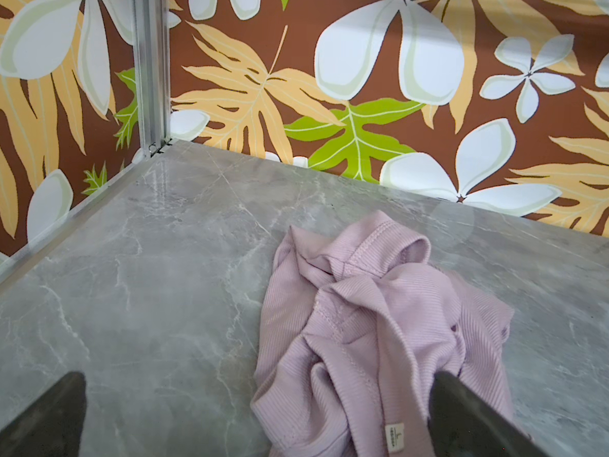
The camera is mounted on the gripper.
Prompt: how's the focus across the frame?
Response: The middle of the scene is reasonably sharp, but the dark shapes at the bottom corners are out of focus.

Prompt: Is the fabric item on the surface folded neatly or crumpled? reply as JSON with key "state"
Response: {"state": "crumpled"}

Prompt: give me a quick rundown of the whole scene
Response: A crumpled light pink/mauve ribbed garment or cloth with a small tag lies on a grey marble-look surface. Behind it and to the left are brown panels printed with white flowers and yellow and green leaves, with a metal frame post at the corner. Two dark, blurry gripper tips show at the bottom edge.

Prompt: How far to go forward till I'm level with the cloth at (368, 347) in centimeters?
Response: 9.0

